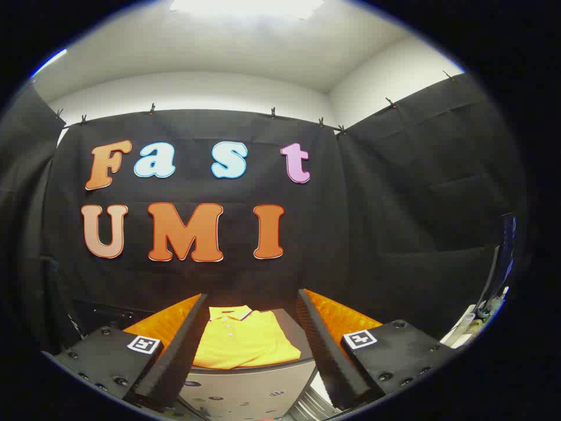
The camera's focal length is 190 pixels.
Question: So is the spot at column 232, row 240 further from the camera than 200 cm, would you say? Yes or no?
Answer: No

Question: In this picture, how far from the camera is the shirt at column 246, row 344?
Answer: Roughly 36.0 cm

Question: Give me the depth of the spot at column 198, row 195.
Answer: Roughly 96.4 cm

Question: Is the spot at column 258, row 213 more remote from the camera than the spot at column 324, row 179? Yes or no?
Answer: No

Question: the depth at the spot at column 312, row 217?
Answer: Roughly 119.4 cm

